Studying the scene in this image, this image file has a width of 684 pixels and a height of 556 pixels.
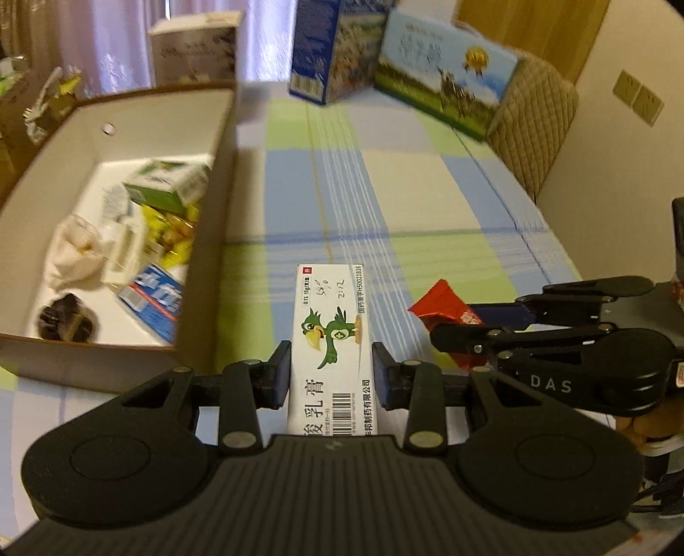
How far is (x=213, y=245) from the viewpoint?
26.6 cm

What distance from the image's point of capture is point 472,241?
397 millimetres

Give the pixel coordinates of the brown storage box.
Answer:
(213, 240)

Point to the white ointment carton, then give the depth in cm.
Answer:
(331, 338), 13.6 cm

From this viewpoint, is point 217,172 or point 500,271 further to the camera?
point 500,271

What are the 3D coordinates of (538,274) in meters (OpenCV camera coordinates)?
(0.287, 0.004, 0.382)

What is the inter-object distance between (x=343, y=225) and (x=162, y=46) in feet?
1.230

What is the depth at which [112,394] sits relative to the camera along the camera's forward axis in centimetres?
21.6

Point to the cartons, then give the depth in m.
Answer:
(444,86), 0.529 m

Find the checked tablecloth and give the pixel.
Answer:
(384, 205)

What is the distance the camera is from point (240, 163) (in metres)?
0.417

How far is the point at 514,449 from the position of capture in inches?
1.99

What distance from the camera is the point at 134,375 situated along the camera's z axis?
0.556 feet

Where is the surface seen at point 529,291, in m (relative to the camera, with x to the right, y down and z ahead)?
(0.255, 0.026, 0.361)

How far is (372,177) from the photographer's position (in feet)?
1.440

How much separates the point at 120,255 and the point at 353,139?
38.8cm

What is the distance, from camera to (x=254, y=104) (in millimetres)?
525

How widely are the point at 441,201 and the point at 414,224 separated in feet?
0.247

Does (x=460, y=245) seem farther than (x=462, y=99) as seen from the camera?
No

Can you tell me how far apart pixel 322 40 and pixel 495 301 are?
1.612 ft

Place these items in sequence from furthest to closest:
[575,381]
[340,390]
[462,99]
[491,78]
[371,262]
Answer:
[462,99]
[491,78]
[371,262]
[340,390]
[575,381]

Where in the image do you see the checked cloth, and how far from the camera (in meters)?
[406, 193], 0.430 meters
